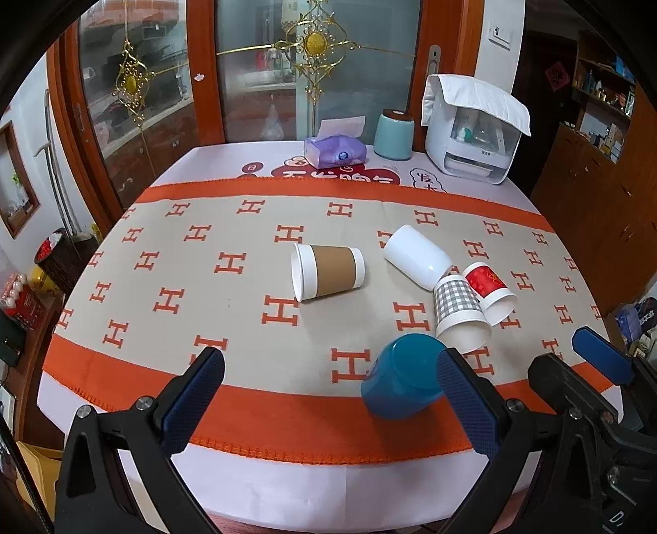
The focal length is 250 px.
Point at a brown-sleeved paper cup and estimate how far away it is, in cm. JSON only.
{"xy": [322, 271], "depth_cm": 29.6}
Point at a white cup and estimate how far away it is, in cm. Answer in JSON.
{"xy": [409, 251], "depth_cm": 33.8}
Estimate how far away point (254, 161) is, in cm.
60.8
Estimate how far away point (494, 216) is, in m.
0.502
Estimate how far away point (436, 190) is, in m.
0.550
